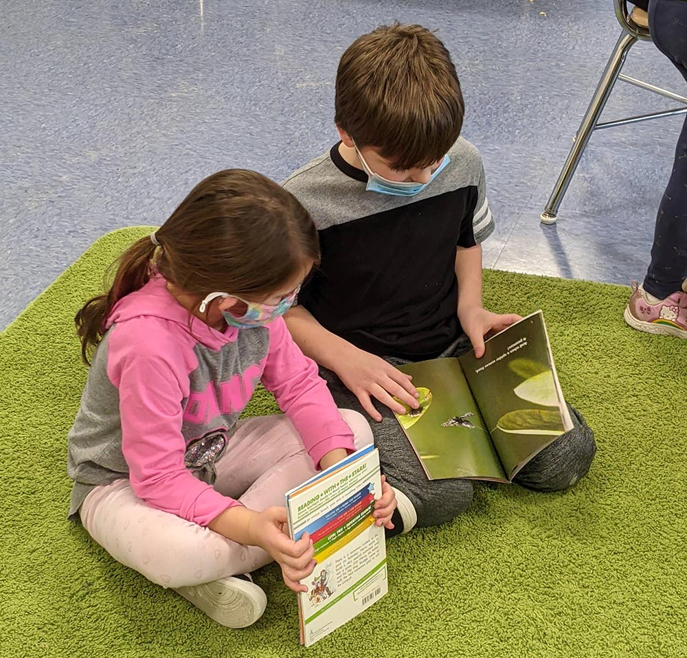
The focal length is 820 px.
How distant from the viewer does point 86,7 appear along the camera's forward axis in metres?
2.63

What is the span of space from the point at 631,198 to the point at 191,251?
133cm

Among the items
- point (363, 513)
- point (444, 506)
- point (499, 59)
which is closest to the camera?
point (363, 513)

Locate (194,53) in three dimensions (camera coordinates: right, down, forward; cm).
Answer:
(-44, -81, 241)

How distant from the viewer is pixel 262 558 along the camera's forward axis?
1044mm

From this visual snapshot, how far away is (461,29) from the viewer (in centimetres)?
255

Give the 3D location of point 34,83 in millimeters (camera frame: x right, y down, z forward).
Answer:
(-840, -668, 2240)

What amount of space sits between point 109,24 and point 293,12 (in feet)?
1.89

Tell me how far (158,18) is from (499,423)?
1.98 m

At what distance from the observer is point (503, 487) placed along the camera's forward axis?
4.03 feet

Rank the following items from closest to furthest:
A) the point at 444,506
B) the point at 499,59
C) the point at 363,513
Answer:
the point at 363,513 → the point at 444,506 → the point at 499,59

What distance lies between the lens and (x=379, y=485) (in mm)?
963

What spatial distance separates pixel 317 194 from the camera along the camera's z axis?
1136 millimetres

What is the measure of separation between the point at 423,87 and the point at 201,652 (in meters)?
0.74

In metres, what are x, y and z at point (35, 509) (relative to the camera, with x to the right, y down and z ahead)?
(-0.44, 0.26, 1.17)

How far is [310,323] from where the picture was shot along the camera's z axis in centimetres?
121

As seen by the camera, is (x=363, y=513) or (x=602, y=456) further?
(x=602, y=456)

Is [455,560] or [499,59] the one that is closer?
[455,560]

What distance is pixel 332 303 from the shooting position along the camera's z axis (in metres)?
1.22

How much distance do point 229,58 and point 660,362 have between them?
1550 mm

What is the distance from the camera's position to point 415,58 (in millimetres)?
1010

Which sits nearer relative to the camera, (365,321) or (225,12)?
(365,321)

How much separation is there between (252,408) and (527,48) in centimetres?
165
